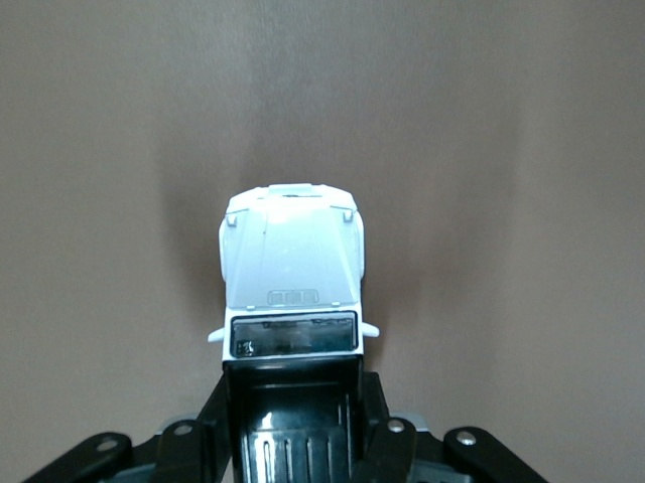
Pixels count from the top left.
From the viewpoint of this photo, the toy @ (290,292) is 13.1 centimetres away.
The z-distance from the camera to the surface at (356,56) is 14.7 centimetres.
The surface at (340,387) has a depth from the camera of 12.9 centimetres.
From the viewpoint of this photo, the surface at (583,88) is 15.2 centimetres away.
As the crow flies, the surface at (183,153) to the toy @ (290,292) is 7.0 centimetres.
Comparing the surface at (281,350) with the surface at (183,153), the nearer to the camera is the surface at (281,350).
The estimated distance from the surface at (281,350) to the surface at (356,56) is 11.1 centimetres.
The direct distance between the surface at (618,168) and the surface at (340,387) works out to 14.2 centimetres.
